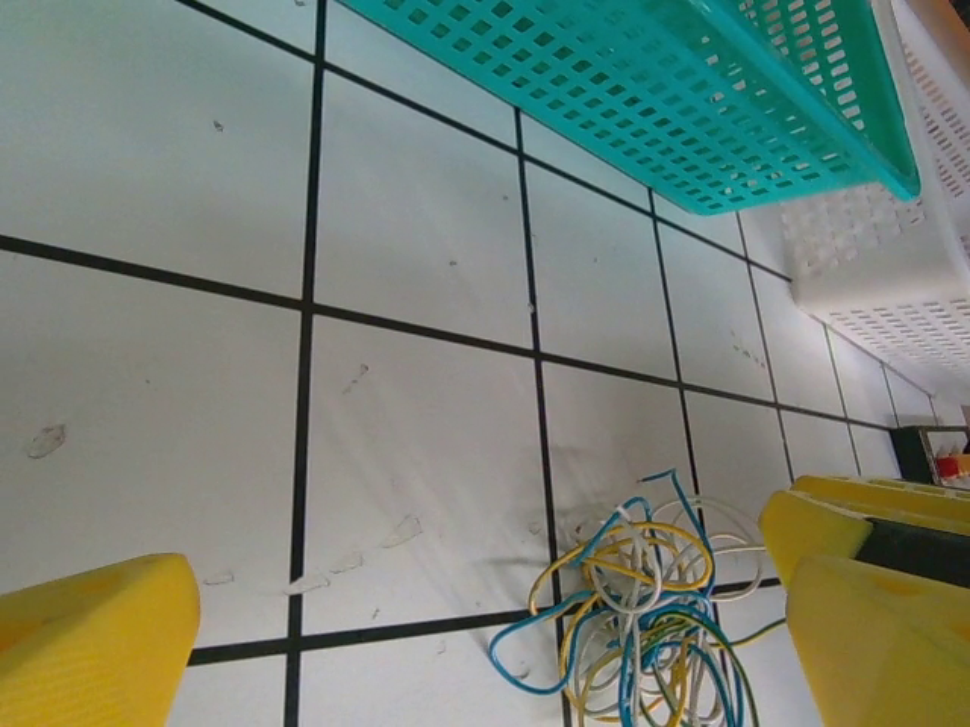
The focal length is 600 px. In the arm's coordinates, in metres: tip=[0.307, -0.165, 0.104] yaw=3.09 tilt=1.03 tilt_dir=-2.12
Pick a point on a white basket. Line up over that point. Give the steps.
White basket: at (881, 264)
Spot straight below the gripper: (272, 594)
Gap right in the picture ≈ 0.323 m
Gap up in the picture ≈ 0.195 m
Picture right, in the arm's axes = (cos(yaw), sin(yaw)) = (cos(3.09), sin(3.09)) = (-0.999, 0.052)
Picture up, in the arm's axes = (-sin(yaw), cos(yaw)) = (-0.052, -0.999)
Move = gap right · picture right + gap up · picture up = 0.323 · (-0.999, 0.052) + 0.195 · (-0.052, -0.999) = (-0.333, -0.178) m
New position = tip + move = (0.307, -0.165) + (-0.333, -0.178) = (-0.026, -0.343) m
Distance to move = √((-0.333)² + (-0.178)²) = 0.378 m
Lined up before the move (within 0.02 m)? 0.378 ≥ 0.02, so no
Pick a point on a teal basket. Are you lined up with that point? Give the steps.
Teal basket: at (729, 105)
Spot straight below the gripper: (272, 594)
Gap right in the picture ≈ 0.140 m
Gap up in the picture ≈ 0.198 m
Picture right, in the arm's axes = (cos(yaw), sin(yaw)) = (cos(3.09), sin(3.09)) = (-0.999, 0.052)
Picture up, in the arm's axes = (-sin(yaw), cos(yaw)) = (-0.052, -0.999)
Move = gap right · picture right + gap up · picture up = 0.140 · (-0.999, 0.052) + 0.198 · (-0.052, -0.999) = (-0.150, -0.191) m
New position = tip + move = (0.307, -0.165) + (-0.150, -0.191) = (0.157, -0.356) m
Distance to move = √((-0.150)² + (-0.191)²) = 0.243 m
Lined up (within 0.02 m)? 0.243 ≥ 0.02, so no
